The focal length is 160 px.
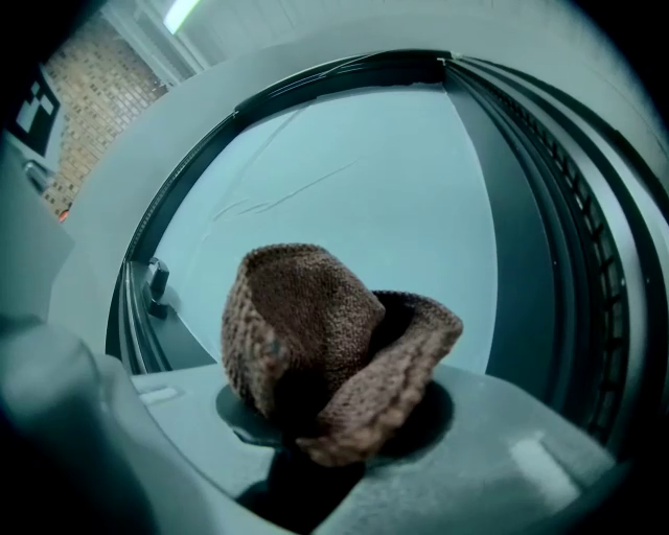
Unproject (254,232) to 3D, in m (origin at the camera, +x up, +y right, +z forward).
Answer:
(0.045, -0.102, 0.183)

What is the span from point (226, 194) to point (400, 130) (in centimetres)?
33.2

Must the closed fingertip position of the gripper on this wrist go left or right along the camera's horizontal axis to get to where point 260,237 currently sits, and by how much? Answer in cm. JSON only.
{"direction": "left", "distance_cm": 8.2}

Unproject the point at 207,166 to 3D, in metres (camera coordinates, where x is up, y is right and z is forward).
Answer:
(0.405, -0.509, 0.458)

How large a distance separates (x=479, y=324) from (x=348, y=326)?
9.2 centimetres

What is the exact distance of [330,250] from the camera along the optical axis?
0.458 ft

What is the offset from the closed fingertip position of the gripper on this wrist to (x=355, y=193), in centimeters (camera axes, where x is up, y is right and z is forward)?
(13.1, 2.8, 4.9)

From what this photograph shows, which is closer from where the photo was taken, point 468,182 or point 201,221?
point 468,182

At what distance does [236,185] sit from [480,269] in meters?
0.383

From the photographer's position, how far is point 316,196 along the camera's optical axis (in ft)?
0.562

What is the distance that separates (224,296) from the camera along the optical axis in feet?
0.533

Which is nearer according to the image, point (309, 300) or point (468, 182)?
point (309, 300)

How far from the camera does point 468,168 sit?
12.5 centimetres

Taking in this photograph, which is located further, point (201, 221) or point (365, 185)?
point (201, 221)

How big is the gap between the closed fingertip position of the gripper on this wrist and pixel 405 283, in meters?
0.071

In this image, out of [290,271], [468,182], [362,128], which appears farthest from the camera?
[362,128]

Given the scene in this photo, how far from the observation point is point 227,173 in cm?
31.6

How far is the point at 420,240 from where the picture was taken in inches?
4.61

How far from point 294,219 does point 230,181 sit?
0.260 meters

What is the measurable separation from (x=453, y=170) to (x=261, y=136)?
1.638 feet

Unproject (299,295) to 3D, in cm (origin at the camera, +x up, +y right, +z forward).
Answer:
(-1.3, -1.7, 7.4)

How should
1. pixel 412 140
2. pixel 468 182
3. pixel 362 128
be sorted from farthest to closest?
pixel 362 128 → pixel 412 140 → pixel 468 182

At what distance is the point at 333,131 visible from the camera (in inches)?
9.12

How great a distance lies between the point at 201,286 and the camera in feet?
0.606

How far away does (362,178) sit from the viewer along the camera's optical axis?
162 millimetres

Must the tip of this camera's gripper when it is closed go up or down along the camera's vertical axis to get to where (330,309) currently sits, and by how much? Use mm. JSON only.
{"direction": "up", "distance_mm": 31}

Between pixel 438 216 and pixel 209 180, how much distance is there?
56.8 centimetres
